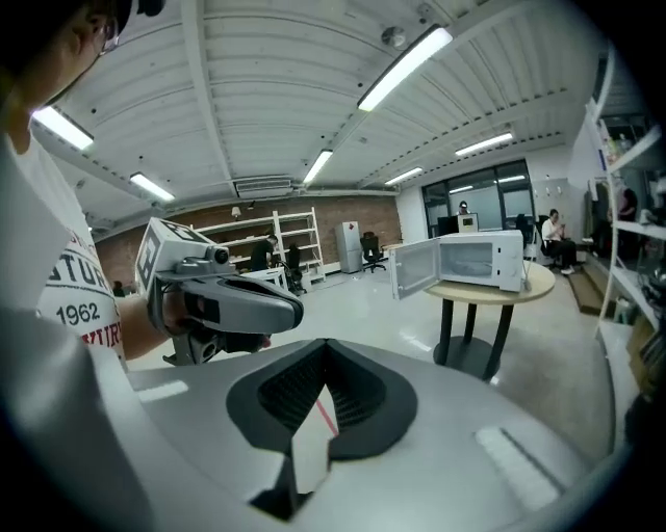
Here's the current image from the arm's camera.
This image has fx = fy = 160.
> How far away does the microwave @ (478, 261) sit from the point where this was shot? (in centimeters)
65.1
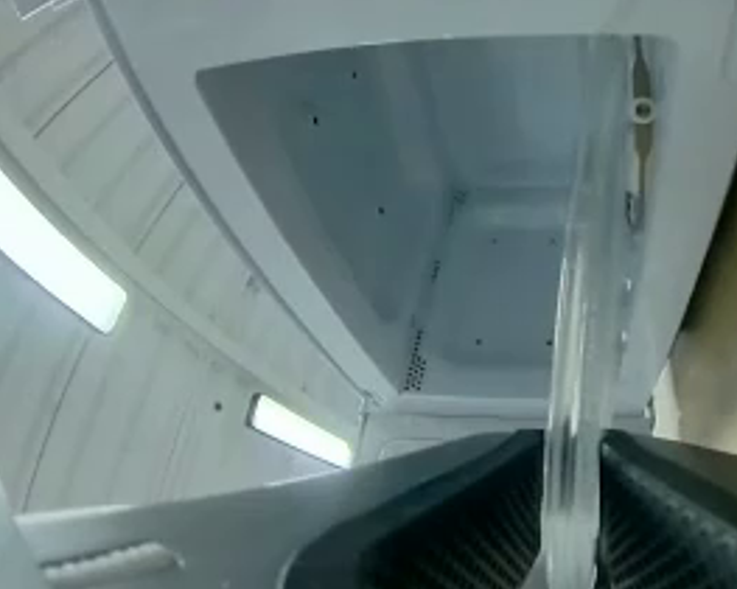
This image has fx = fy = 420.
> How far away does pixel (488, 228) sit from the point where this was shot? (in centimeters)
47.8
